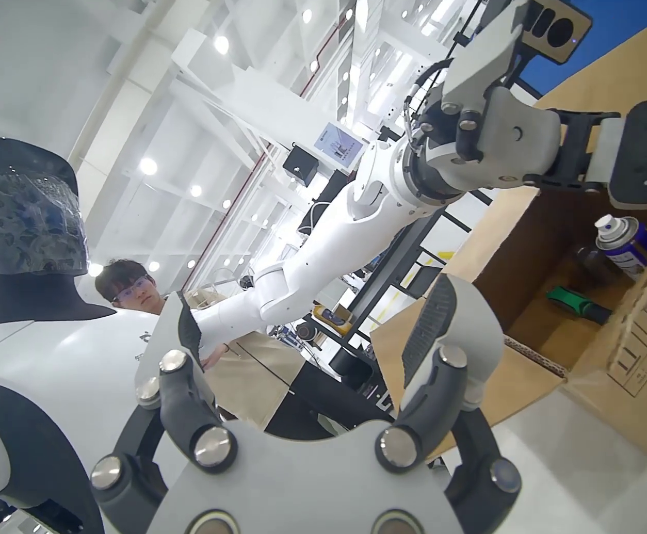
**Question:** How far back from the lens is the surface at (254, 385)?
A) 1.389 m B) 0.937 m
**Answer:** B)

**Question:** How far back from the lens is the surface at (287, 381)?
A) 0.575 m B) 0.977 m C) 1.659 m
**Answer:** B)

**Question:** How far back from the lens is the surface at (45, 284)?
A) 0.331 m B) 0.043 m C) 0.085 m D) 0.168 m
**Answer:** A)

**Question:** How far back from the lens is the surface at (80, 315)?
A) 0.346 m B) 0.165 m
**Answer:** A)

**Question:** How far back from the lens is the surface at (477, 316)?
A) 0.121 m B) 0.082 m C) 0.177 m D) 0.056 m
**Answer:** B)

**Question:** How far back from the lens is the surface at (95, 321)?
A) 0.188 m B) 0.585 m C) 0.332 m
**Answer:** C)

